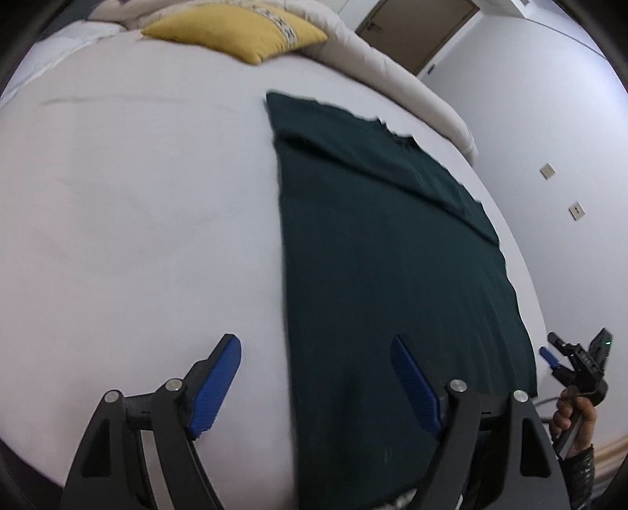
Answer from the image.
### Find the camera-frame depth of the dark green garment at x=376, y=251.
approx. 20.3 cm

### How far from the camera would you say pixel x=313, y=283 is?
approx. 16.0 cm

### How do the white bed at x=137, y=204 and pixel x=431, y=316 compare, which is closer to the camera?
the white bed at x=137, y=204

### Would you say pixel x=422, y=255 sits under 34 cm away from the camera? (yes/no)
yes

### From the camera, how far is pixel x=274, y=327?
approx. 14.4 cm

